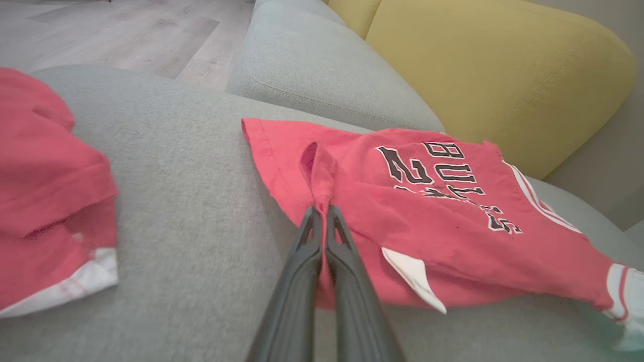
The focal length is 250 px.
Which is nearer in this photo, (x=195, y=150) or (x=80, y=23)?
(x=195, y=150)

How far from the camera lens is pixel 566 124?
0.561 m

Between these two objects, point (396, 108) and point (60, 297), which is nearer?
point (60, 297)

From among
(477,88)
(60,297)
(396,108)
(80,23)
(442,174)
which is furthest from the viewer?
(80,23)

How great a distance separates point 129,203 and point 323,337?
0.489 feet

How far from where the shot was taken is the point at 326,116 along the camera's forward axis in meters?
0.519

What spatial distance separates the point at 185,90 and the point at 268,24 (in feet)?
2.052

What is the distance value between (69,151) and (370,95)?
55.5 centimetres

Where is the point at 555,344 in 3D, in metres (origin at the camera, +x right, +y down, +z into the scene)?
(0.190, 0.124, 0.187)

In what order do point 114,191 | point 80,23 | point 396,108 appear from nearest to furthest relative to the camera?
point 114,191 < point 396,108 < point 80,23

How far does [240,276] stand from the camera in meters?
0.147

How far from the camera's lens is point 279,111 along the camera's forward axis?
1.107 ft

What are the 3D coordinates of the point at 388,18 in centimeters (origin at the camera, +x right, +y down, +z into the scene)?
(32.0, -83.3, 115.5)

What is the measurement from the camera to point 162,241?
0.147 metres

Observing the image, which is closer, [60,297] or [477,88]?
[60,297]

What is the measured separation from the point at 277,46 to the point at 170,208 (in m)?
0.582

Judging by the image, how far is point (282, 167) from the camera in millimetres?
192

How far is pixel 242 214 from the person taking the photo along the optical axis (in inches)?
7.02

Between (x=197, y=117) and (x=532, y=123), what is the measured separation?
0.697 meters

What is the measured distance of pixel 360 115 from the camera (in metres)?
0.537

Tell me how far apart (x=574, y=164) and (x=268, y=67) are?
856mm

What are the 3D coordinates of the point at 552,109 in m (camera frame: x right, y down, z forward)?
(0.520, -0.187, 0.532)

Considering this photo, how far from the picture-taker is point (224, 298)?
0.136m
